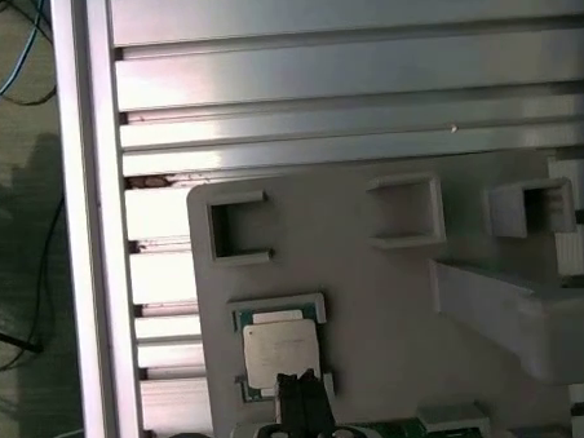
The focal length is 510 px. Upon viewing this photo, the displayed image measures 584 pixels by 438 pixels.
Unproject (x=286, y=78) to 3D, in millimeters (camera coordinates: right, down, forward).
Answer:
(-4, -86, 313)

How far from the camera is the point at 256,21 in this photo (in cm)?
31.2

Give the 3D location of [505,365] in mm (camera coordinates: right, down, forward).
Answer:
(129, 88, 312)

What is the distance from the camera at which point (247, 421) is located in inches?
12.04

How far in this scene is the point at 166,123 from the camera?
313mm

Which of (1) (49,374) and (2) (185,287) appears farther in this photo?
(1) (49,374)

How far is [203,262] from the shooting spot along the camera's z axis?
0.308 metres

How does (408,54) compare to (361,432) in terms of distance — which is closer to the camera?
(361,432)

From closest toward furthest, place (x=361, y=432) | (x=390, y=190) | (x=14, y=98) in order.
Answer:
(x=361, y=432) → (x=390, y=190) → (x=14, y=98)

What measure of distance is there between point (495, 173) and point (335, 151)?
0.316 ft

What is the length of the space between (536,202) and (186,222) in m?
0.204

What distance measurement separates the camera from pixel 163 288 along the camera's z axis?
12.37 inches

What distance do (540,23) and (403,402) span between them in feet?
0.801

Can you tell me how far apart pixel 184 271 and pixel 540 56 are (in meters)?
0.254

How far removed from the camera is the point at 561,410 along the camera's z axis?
1.027 feet

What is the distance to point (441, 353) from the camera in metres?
0.311

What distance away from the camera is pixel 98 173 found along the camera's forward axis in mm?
314

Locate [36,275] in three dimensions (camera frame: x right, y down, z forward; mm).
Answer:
(-584, 130, 1140)

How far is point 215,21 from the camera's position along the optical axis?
0.312 m

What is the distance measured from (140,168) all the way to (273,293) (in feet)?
0.368

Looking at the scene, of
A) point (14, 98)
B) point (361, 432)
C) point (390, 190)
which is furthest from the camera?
point (14, 98)

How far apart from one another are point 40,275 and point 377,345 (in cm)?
104.1

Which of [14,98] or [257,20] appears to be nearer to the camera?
[257,20]
